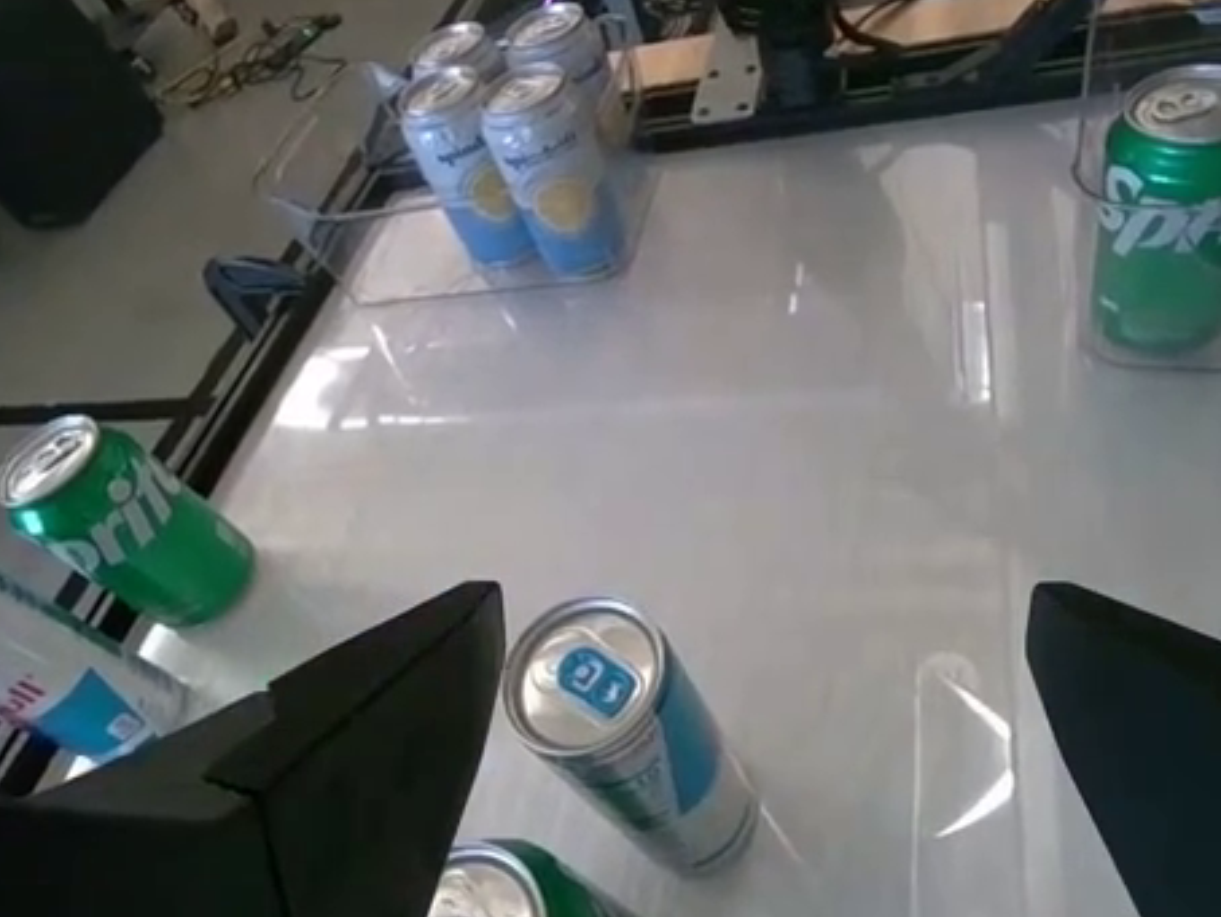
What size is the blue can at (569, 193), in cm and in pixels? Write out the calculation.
Physical size: about 13.3 cm
Edge pixels: (512, 71), (606, 270)
Size in the image = sqrt((606 - 512)^2 + (270 - 71)^2) = 220 px
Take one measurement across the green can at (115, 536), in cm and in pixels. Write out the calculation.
Physical size: about 6.5 cm
Edge pixels: (88, 578), (163, 466)
Size in the image = sqrt((163 - 88)^2 + (578 - 466)^2) = 135 px
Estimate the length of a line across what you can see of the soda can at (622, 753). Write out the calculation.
Physical size: about 4.7 cm
Edge pixels: (586, 795), (688, 680)
Size in the image = sqrt((688 - 586)^2 + (795 - 680)^2) = 154 px
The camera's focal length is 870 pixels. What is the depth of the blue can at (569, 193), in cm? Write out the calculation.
Depth = focal length * physical size / size in the image = 870 * 13.3 / 220 = 52.6 cm
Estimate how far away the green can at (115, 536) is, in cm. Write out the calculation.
Depth = focal length * physical size / size in the image = 870 * 6.5 / 135 = 41.9 cm
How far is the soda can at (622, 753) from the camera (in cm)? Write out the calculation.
Depth = focal length * physical size / size in the image = 870 * 4.7 / 154 = 26.6 cm
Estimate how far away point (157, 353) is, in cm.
243.3
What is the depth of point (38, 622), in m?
0.39
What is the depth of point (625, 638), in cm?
26.3
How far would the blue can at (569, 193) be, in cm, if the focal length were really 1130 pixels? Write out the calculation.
Depth = focal length * physical size / size in the image = 1130 * 13.3 / 220 = 68.3 cm
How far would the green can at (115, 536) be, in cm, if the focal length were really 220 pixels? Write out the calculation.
Depth = focal length * physical size / size in the image = 220 * 6.5 / 135 = 10.6 cm
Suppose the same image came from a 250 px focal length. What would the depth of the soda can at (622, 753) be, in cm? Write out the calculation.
Depth = focal length * physical size / size in the image = 250 * 4.7 / 154 = 7.6 cm
